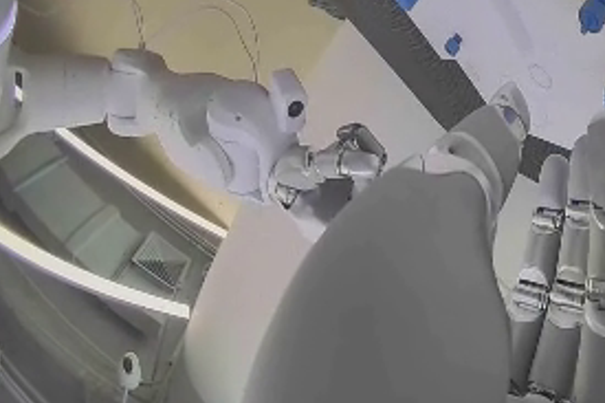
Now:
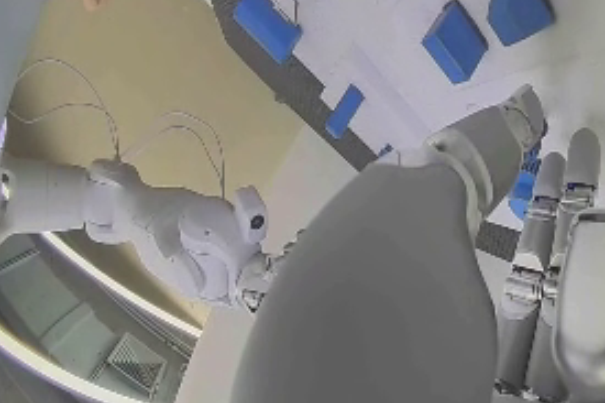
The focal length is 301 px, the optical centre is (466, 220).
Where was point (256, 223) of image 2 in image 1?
[294, 110]
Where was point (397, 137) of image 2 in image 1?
[476, 23]
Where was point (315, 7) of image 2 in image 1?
out of view
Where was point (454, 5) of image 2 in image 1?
out of view
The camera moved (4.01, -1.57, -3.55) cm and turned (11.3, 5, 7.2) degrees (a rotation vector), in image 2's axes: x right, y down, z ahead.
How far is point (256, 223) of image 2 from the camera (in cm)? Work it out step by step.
In image 1: (294, 110)
Lens distortion: too large to triangulate
Estimated depth ≈ 29.9 cm
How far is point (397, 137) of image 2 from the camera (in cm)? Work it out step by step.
In image 1: (476, 23)
Lens distortion: too large to triangulate
Estimated depth ≈ 26.9 cm
